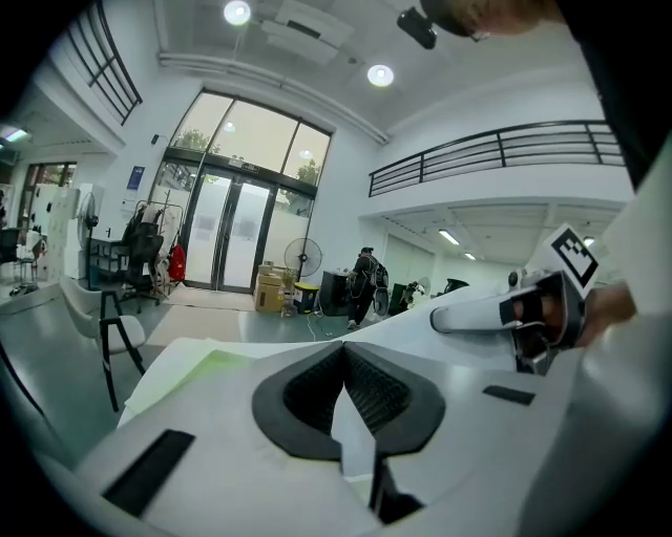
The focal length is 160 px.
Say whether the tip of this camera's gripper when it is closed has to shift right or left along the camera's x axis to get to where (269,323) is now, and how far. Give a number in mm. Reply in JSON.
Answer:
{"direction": "left", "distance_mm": 1075}

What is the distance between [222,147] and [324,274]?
11.702ft

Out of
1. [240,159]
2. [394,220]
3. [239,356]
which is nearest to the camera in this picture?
[239,356]

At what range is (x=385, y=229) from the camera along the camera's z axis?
465.3cm

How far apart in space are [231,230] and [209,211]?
1.958 ft

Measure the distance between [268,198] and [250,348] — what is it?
3.415m

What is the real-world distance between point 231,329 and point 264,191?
109.93 inches

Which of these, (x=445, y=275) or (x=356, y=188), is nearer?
(x=356, y=188)

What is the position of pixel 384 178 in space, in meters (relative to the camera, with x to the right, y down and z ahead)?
(1.135, -2.236, 3.655)

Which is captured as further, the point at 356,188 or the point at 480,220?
the point at 356,188

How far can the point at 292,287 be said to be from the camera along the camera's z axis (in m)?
3.181

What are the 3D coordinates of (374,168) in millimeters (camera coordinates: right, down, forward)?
(992, -2864, 4128)

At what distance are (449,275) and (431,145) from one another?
15.880 feet

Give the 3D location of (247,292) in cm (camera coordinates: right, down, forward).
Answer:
(-199.9, 55.6, 310.0)

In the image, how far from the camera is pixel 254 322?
208.1 cm

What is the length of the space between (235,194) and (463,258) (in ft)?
24.729

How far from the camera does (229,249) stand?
9.272ft

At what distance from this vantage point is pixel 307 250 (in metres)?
3.351

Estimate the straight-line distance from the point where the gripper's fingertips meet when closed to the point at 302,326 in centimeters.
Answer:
251.7

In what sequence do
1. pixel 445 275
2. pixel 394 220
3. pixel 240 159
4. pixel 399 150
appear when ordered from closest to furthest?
pixel 240 159
pixel 399 150
pixel 394 220
pixel 445 275

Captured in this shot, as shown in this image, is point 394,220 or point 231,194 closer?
point 231,194

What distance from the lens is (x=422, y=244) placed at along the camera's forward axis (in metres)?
5.620

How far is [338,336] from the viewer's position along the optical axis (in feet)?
7.623

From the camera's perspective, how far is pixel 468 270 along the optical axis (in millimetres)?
5049

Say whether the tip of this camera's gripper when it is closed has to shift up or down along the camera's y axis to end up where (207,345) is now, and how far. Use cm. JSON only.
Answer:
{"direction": "down", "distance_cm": 18.2}

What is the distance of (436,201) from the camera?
91.31 inches

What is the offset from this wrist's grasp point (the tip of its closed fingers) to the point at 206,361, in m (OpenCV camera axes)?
(-0.358, 0.196, 0.193)
